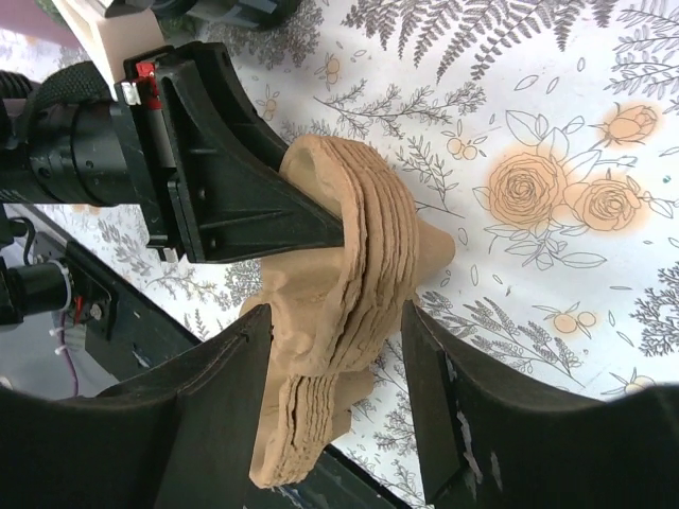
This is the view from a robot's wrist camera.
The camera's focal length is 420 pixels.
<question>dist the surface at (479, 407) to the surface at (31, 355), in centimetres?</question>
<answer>Estimated: 78.5 centimetres.</answer>
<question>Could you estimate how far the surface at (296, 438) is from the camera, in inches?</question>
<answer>Around 8.6 inches.</answer>
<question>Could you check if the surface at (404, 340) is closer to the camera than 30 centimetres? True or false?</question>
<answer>True.</answer>
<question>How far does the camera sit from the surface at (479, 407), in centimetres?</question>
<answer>It's about 6.5 centimetres away.</answer>
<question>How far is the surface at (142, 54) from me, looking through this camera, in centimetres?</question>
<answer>18.8 centimetres, roughly.</answer>
